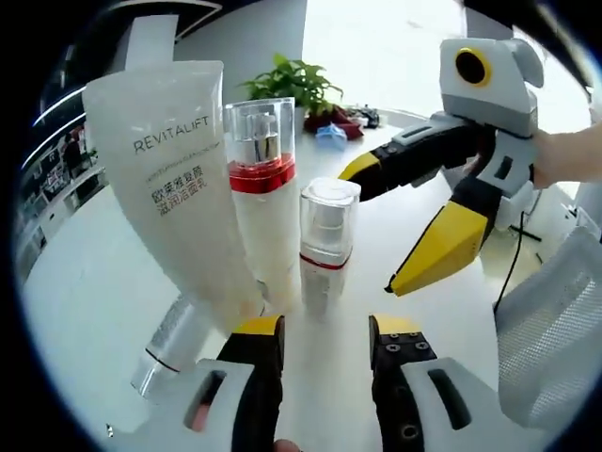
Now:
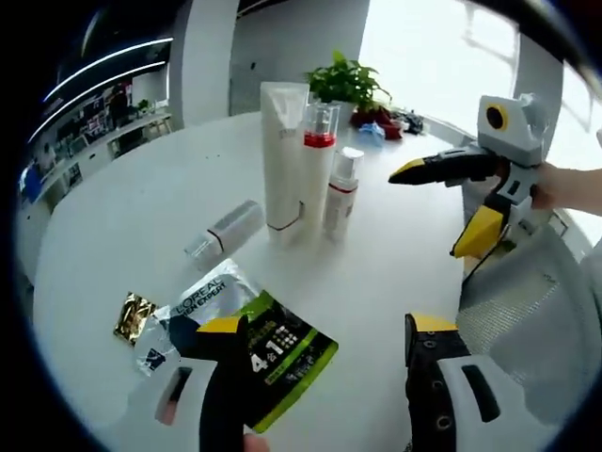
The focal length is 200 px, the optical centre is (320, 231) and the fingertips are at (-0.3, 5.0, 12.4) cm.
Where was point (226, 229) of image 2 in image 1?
[166, 345]
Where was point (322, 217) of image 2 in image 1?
[300, 292]
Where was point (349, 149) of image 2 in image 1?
[327, 187]
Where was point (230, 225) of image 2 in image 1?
[171, 337]
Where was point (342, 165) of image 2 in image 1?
[320, 216]
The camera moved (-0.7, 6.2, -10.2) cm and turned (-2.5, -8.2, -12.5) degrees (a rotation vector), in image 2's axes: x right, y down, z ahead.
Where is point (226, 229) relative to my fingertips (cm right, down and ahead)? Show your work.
Match in image 1: (166, 345)
Lens distortion: too large to triangulate
Estimated depth ≈ 22.6 cm
Right of the camera ≈ -11.6 cm
Down from the camera ≈ -0.3 cm
Offset = (right, down, depth) - fingertips = (-11.6, -0.3, 22.6) - (-0.3, 5.0, 12.4) = (-11.3, -5.3, 10.2) cm
If I closed now, would that point be between the fingertips? no
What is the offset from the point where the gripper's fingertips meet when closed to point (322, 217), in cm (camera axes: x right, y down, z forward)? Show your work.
Match in image 1: (300, 292)
Lens distortion: small
Without the rotation = (300, 292) rotated by (2.5, 8.2, 12.5) degrees = (317, 280)
Shift in y = 280 - 217 = 63 px
Pixels from centre = 280 - 231 = 49 px
Depth = (focal length × move down - pixels from centre × move ahead) / shift = (200 × 6.2 - 49 × (-10.2)) / 63 = (1240 - (-499.8)) / 63 = 1739.8 / 63 = 27.6 cm
Right of the camera = (x - centre x) × depth / focal length = (322 - 320) × 27.6 / 200 = 0.3 cm
Down from the camera = (y - centre y) × depth / focal length = (217 - 231) × 27.6 / 200 = -1.9 cm
Offset = (right, down, depth) - fingertips = (0.3, -1.9, 27.6) - (-0.3, 5.0, 12.4) = (0.6, -6.9, 15.2) cm
If I closed now, would that point be between the fingertips? no
